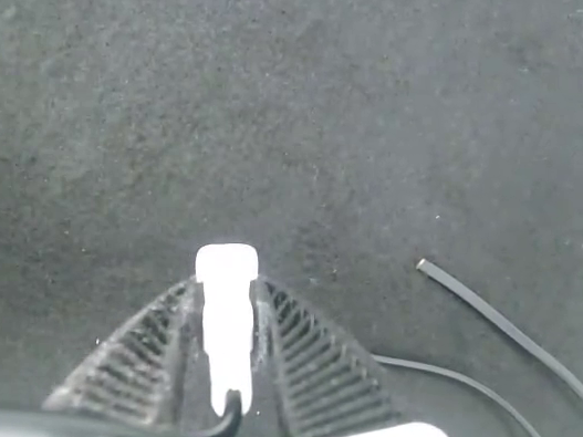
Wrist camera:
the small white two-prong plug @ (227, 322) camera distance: 4.9 inches.
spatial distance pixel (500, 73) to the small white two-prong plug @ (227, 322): 5.8 inches.
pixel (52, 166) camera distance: 6.7 inches.
